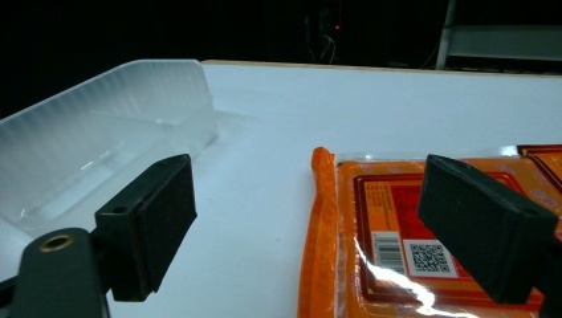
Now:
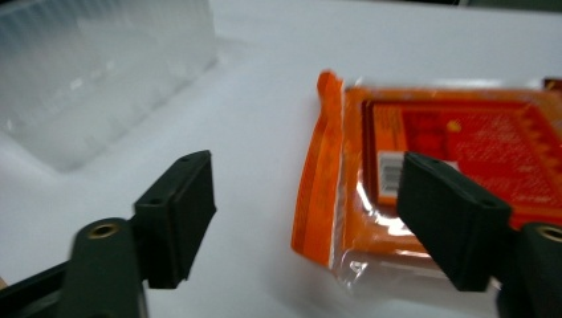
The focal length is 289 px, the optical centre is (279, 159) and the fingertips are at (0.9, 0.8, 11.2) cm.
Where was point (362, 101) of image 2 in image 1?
[354, 176]
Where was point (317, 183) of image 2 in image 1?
[317, 266]
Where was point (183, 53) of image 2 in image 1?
[186, 133]
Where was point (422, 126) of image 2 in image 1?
[411, 202]
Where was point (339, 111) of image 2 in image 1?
[334, 187]
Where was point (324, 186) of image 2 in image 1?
[323, 269]
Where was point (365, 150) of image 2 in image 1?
[359, 230]
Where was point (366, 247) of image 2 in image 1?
out of view
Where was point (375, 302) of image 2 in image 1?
out of view
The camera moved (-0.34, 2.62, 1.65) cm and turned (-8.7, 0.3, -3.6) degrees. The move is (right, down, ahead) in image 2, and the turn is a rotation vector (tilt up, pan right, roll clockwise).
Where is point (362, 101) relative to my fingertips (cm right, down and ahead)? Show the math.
In image 1: (354, 176)
Lens distortion: small
Without the rotation = (354, 176) rotated by (8.7, -0.3, 3.6) degrees = (353, 137)
Parallax in y = 137 - 101 = 36 px
Pixels from centre = 137 - 159 = -22 px
Depth = (focal length × move down - pixels from centre × move ahead) / parallax = (289 × 2.62 - (-22) × 1.65) / 36 = (757.18 - (-36.3)) / 36 = 793.48 / 36 = 22.0 cm
Right of the camera = (x - centre x) × depth / focal length = (362 - 279) × 22.0 / 289 = 6.3 cm
Down from the camera = (y - centre y) × depth / focal length = (101 - 159) × 22.0 / 289 = -4.4 cm
From the fingertips = (right, down, depth) - fingertips = (6.3, -4.4, 22.0) - (0.9, 0.8, 11.2) = (5.4, -5.2, 10.8) cm
Between the fingers? no
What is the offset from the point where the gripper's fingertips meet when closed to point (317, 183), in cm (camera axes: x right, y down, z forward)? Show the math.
In image 1: (317, 266)
Lens distortion: small
Without the rotation = (317, 266) rotated by (8.7, -0.3, 3.6) degrees = (309, 220)
Parallax in y = 220 - 183 = 37 px
Pixels from centre = 220 - 159 = 61 px
Depth = (focal length × move down - pixels from centre × move ahead) / parallax = (289 × 2.62 - 61 × 1.65) / 37 = (757.18 - 100.65) / 37 = 656.53 / 37 = 17.7 cm
Right of the camera = (x - centre x) × depth / focal length = (317 - 279) × 17.7 / 289 = 2.3 cm
Down from the camera = (y - centre y) × depth / focal length = (183 - 159) × 17.7 / 289 = 1.5 cm
From the fingertips = (right, down, depth) - fingertips = (2.3, 1.5, 17.7) - (0.9, 0.8, 11.2) = (1.4, 0.7, 6.5) cm
Between the fingers? no
